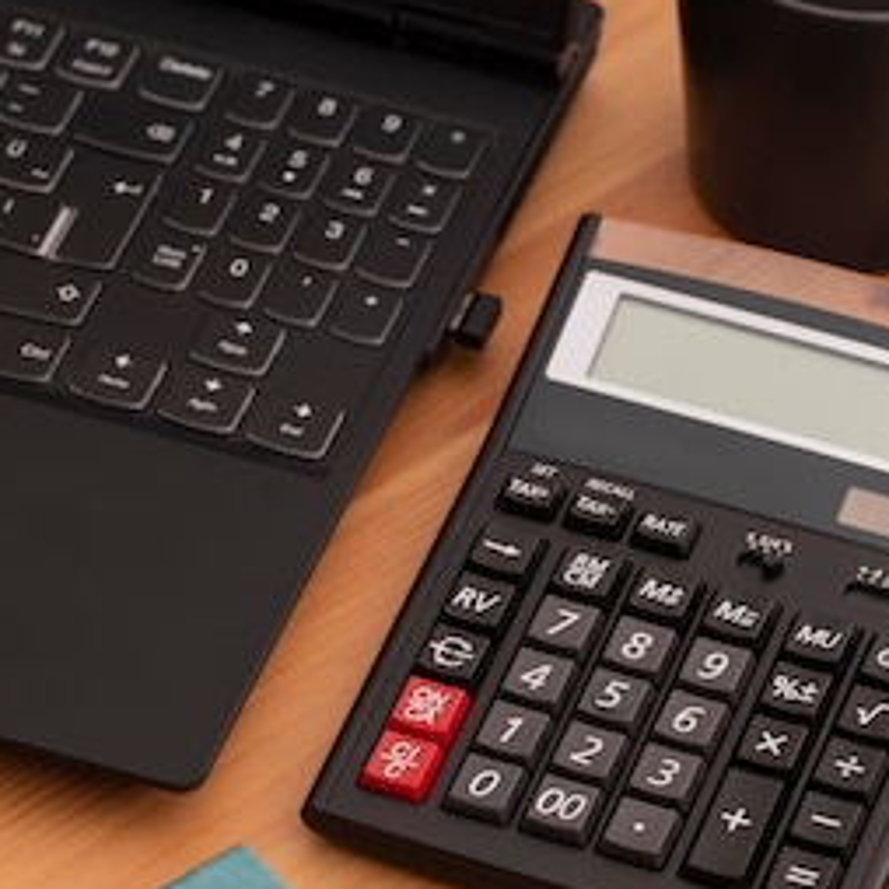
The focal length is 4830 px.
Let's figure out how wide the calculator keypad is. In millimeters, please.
112 millimetres
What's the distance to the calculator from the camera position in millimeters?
1154 millimetres
